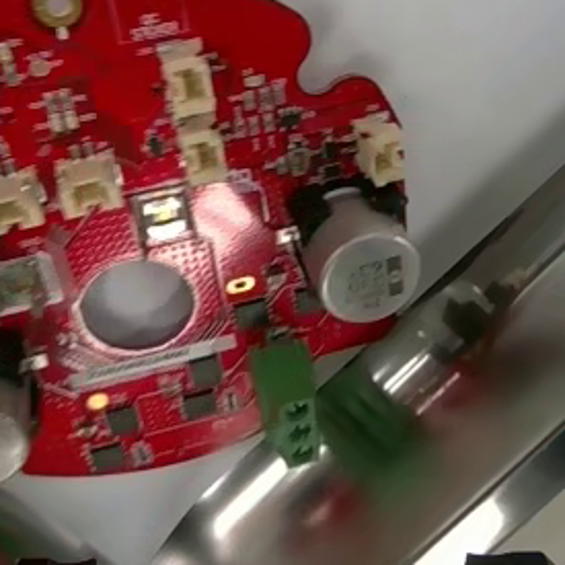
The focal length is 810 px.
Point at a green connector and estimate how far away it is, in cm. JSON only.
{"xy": [284, 381], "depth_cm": 13.3}
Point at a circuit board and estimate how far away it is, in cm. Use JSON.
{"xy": [13, 153], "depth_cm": 11.1}
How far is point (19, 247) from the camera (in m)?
0.118
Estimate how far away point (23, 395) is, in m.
0.120
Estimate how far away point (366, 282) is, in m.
0.116
